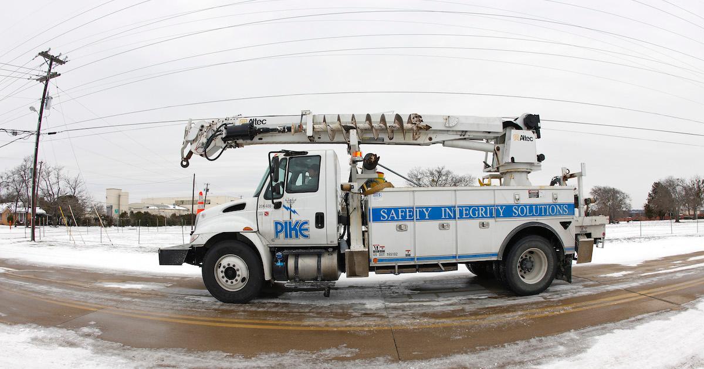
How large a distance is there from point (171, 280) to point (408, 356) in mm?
6806

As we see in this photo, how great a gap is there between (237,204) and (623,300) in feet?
22.0

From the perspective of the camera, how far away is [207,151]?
7574mm

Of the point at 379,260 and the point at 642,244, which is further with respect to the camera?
the point at 642,244

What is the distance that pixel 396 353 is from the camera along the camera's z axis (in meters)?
4.12

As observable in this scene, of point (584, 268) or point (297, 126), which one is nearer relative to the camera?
point (297, 126)

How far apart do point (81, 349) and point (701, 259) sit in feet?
47.8

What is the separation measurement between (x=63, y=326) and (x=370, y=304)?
14.6ft

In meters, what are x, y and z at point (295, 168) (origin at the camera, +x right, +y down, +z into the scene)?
(-0.99, -0.27, 6.50)

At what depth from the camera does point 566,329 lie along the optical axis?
479cm

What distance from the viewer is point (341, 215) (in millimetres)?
6781

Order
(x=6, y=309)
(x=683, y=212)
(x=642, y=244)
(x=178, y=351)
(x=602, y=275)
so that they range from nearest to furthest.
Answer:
(x=178, y=351) → (x=6, y=309) → (x=602, y=275) → (x=642, y=244) → (x=683, y=212)

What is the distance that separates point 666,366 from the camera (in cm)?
366

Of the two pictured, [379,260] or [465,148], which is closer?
[379,260]

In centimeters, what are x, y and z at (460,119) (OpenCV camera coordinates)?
(218, -131, 752)

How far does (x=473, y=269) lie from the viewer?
8.37m

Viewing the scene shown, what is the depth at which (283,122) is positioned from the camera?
7387mm

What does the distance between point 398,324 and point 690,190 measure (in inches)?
2972

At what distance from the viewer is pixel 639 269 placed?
906cm

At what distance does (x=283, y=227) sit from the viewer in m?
6.43

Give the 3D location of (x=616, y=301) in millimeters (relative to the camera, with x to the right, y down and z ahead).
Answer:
(4302, 1905, 6066)

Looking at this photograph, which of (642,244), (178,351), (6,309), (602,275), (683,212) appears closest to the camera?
(178,351)

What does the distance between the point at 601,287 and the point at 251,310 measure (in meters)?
6.53
